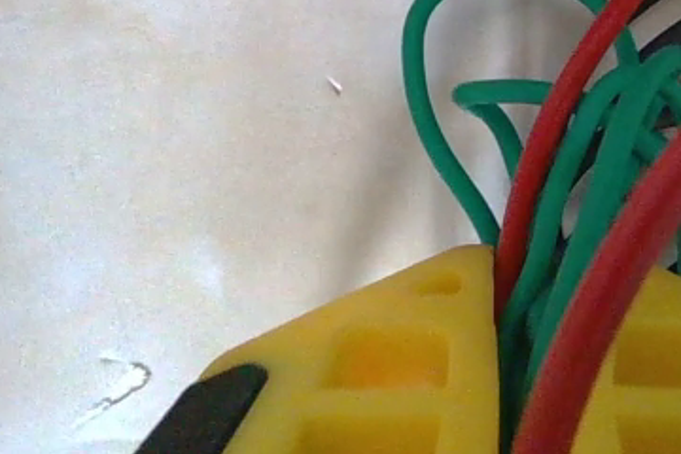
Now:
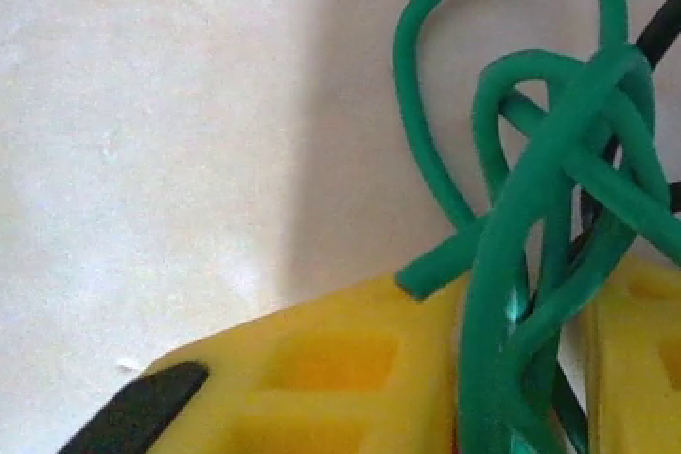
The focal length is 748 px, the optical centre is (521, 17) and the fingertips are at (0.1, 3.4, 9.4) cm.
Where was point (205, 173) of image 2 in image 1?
[167, 184]
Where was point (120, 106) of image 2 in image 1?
[86, 130]
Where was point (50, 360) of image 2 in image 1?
[37, 360]
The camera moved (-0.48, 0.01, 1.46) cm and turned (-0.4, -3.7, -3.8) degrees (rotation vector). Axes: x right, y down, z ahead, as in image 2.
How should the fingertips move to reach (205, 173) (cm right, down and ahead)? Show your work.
Match in image 1: (167, 184)
Lens distortion: small
Corrected for the turn = (167, 184) rotated by (0.4, 3.7, 3.8) degrees = (215, 152)
Parallax in y = 152 - 173 = -21 px
Pixels from centre = 152 - 17 = 135 px
Depth = (focal length * move down - pixels from centre * move ahead) / parallax = (748 * 0.01 - 135 * 1.46) / (-21) = (7.48 - 197.1) / (-21) = -189.62 / (-21) = 9.0 cm
Right of the camera = (x - centre x) * depth / focal length = (205 - 521) * 9.0 / 748 = -3.8 cm
Down from the camera = (y - centre y) * depth / focal length = (173 - 17) * 9.0 / 748 = 1.9 cm
From the fingertips = (right, down, depth) - fingertips = (-3.8, 1.9, 9.0) - (0.1, 3.4, 9.4) = (-3.9, -1.5, -0.4) cm
Between the fingers? maybe
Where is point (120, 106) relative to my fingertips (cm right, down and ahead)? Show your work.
Match in image 1: (86, 130)
Lens distortion: small, but the parallax is too slight for a reliable depth
Depth ≈ 9.3 cm
Right of the camera = (x - centre x) * depth / focal length = (120 - 521) * 9.3 / 748 = -5.0 cm
Down from the camera = (y - centre y) * depth / focal length = (106 - 17) * 9.3 / 748 = 1.1 cm
From the fingertips = (right, down, depth) - fingertips = (-5.0, 1.1, 9.3) - (0.1, 3.4, 9.4) = (-5.1, -2.3, -0.1) cm
Between the fingers? no
